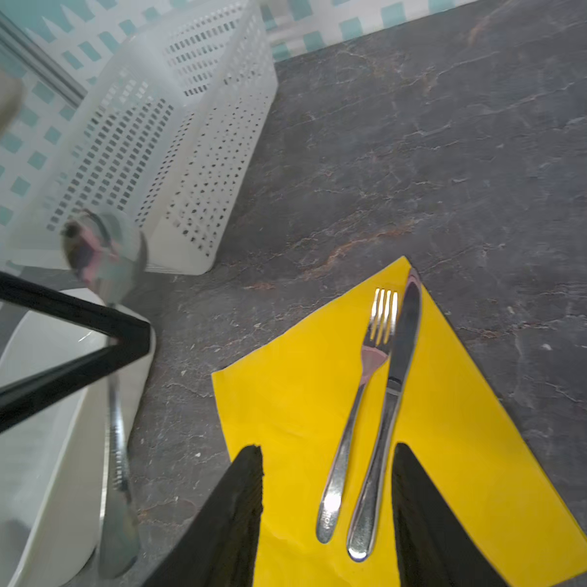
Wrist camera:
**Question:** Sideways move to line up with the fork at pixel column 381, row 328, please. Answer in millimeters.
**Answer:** 46 millimetres right

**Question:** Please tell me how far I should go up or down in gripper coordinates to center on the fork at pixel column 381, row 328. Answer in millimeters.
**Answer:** 60 millimetres down

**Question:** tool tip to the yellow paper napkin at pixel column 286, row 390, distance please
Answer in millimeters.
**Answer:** 181 millimetres

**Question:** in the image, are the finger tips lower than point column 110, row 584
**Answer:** no

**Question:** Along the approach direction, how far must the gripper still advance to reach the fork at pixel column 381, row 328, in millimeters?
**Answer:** 152 millimetres

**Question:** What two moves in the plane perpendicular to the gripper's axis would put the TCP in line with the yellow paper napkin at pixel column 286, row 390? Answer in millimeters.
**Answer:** 29 millimetres left, then 109 millimetres down

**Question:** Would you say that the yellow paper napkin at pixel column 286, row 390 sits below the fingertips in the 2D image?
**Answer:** no

